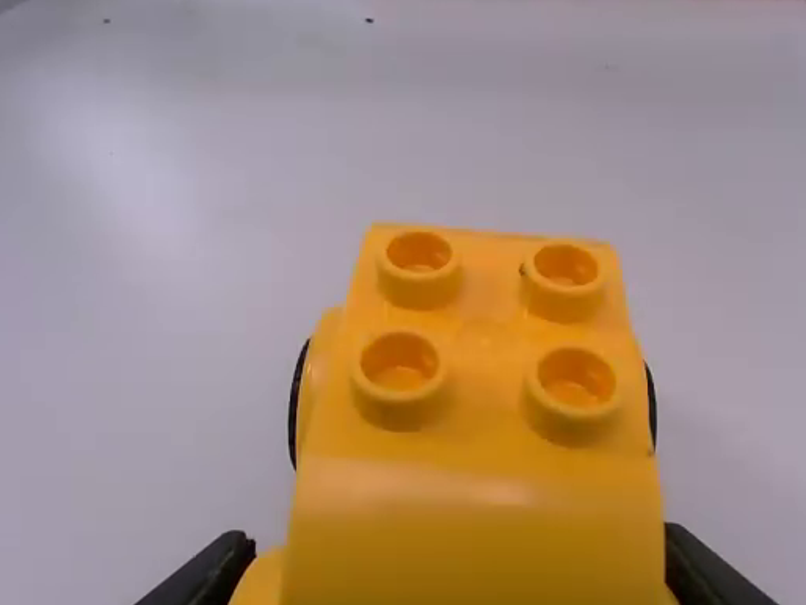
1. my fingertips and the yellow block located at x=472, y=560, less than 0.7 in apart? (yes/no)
No
